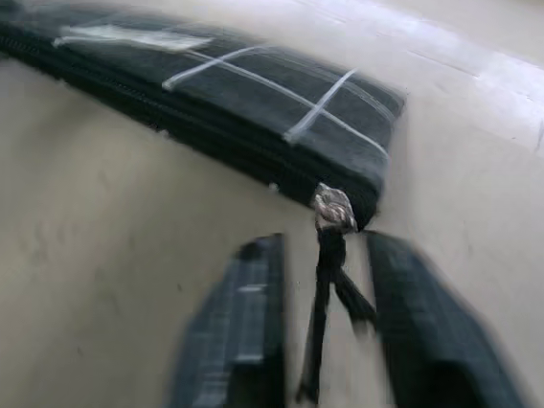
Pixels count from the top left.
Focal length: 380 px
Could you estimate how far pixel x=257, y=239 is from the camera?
Roughly 3.4 in.
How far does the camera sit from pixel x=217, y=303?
Roughly 2.6 in.
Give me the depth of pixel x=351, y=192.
Roughly 3.9 in.
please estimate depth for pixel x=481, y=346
Roughly 2.5 in.
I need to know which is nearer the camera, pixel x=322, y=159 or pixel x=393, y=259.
Pixel x=393, y=259.
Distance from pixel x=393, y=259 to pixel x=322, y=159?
Roughly 1.4 in.
